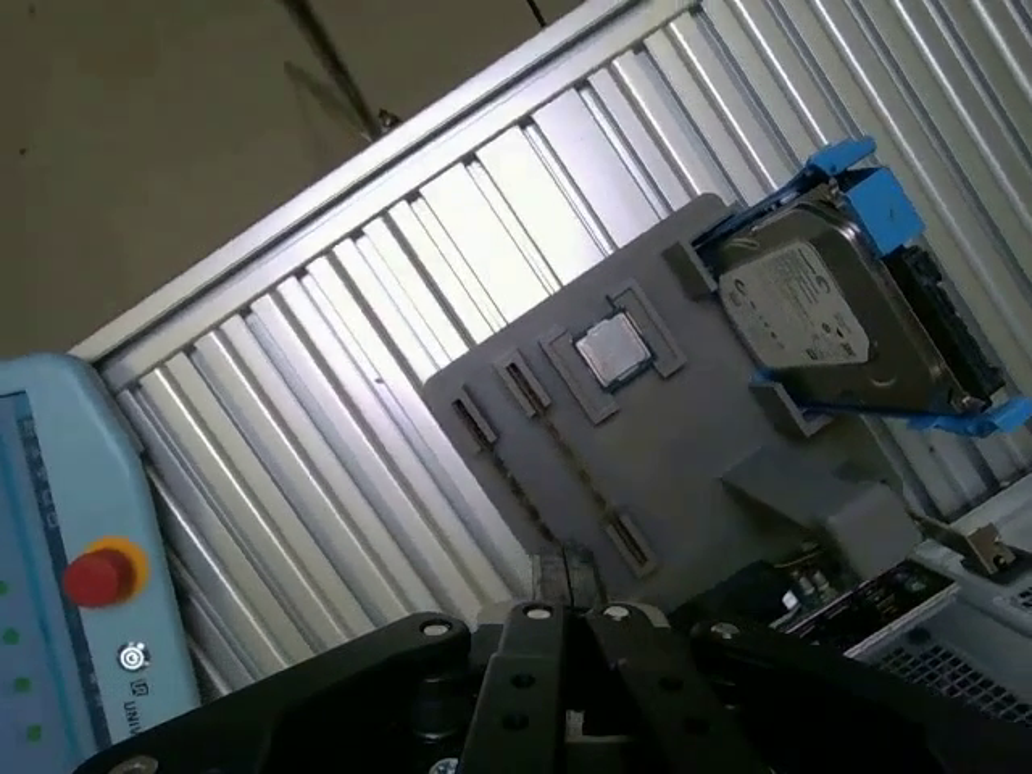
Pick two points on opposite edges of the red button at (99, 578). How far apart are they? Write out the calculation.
Physical size ~ 3.0 cm
Opposite edges: (99, 550), (99, 607)
Size in the image = 607 - 550 = 57 px
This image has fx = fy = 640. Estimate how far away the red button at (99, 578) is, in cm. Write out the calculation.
Distance from the camera = focal length * physical size / size in the image = 640 * 3.0 / 57 = 33.7 cm
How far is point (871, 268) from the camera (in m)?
0.226
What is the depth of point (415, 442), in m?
0.379
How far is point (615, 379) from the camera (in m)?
0.361
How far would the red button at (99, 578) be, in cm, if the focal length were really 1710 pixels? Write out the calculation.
Distance from the camera = focal length * physical size / size in the image = 1710 * 3.0 / 57 = 90.0 cm
